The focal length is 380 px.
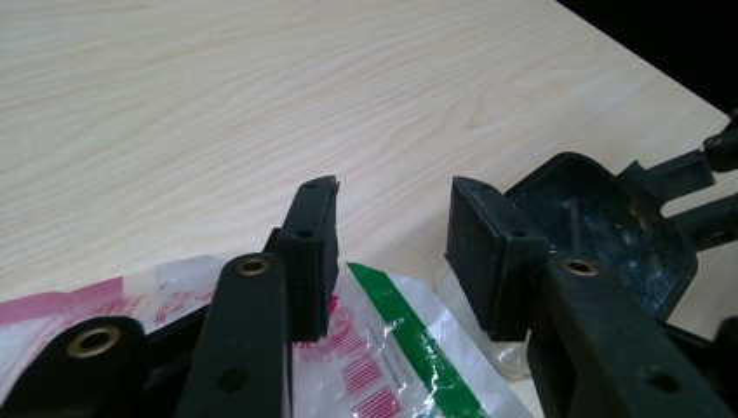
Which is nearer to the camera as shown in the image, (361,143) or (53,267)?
(53,267)

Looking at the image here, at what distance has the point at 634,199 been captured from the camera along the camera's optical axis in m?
0.171

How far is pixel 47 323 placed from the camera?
174 mm

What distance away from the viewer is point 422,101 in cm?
32.0

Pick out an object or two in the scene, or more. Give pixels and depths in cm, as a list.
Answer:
- bag [383, 347]: 13.7 cm

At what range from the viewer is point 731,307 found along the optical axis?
0.868 feet

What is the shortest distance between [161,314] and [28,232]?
0.402 ft

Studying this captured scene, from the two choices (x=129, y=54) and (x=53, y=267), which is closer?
(x=53, y=267)

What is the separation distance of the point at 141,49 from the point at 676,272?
35.9 centimetres

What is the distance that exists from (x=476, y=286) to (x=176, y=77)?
27.7 centimetres

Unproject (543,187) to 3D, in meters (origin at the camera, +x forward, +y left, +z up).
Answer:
(0.166, -0.077, 0.010)

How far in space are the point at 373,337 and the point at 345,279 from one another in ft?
0.099

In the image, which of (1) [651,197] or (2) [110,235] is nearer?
(1) [651,197]

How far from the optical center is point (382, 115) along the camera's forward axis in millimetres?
299

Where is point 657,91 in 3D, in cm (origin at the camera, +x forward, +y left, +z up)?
(41.5, -32.0, 13.1)

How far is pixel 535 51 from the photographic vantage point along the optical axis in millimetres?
408

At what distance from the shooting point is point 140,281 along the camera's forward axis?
0.159 m

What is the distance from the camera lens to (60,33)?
278mm
